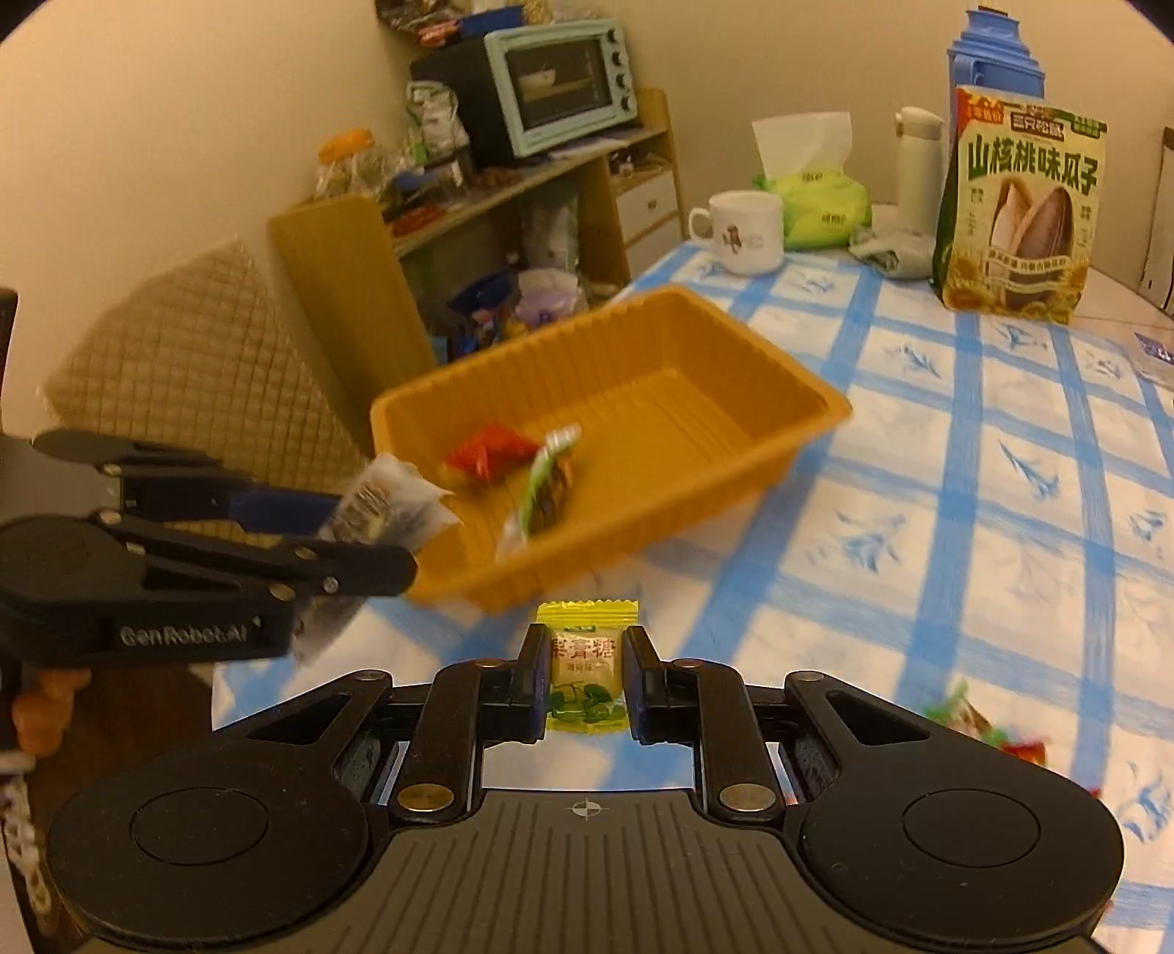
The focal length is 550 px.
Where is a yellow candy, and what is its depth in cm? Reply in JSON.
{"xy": [588, 665], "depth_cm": 12.7}
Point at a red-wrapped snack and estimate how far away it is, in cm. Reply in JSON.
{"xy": [489, 452], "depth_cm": 37.9}
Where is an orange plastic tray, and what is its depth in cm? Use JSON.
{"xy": [771, 368], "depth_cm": 34.1}
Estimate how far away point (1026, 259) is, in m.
0.38
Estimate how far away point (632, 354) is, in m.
0.44
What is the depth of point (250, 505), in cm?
18.1
